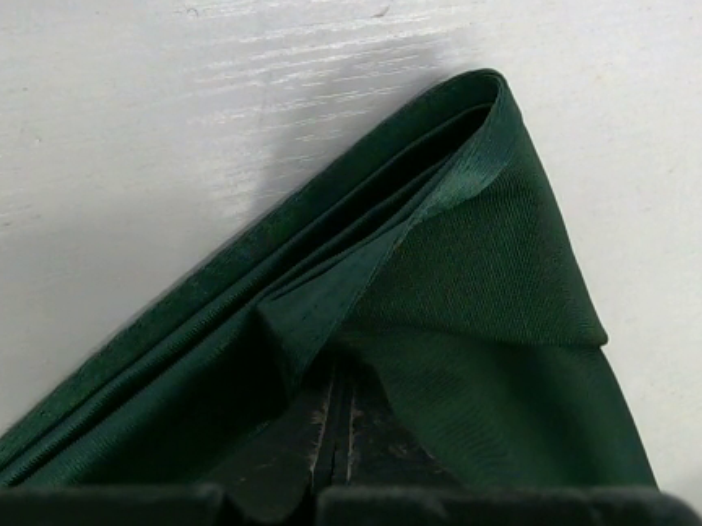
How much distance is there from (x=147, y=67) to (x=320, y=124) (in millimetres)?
34

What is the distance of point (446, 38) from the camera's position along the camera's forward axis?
5.28 inches

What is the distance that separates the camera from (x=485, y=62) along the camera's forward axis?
0.459 ft

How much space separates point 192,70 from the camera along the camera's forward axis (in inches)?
4.59

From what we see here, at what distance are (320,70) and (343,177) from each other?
0.073 ft

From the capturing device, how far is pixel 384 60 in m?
0.130

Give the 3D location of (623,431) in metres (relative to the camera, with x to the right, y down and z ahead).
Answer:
(0.092, 0.057, 0.208)

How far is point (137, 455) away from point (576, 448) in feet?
0.441

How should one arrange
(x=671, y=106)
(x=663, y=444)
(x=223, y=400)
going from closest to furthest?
(x=223, y=400) < (x=671, y=106) < (x=663, y=444)

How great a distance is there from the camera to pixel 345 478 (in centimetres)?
7.8

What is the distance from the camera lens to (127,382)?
0.132m

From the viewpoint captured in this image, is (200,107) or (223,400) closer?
(200,107)

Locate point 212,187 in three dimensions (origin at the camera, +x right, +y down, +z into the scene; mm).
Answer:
(-27, -14, 125)

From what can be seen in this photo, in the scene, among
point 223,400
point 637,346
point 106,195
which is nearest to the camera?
point 106,195

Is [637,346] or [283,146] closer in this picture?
[283,146]

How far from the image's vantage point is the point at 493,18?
0.448 ft

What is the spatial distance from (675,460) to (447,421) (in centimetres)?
11.9

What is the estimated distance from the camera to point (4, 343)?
120 mm

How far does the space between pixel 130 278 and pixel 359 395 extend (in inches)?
1.98

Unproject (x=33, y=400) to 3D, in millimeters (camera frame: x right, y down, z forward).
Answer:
(-63, 27, 126)

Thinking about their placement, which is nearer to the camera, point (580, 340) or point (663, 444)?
point (580, 340)

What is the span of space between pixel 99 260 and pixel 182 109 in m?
0.032

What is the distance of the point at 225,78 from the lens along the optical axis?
0.392ft
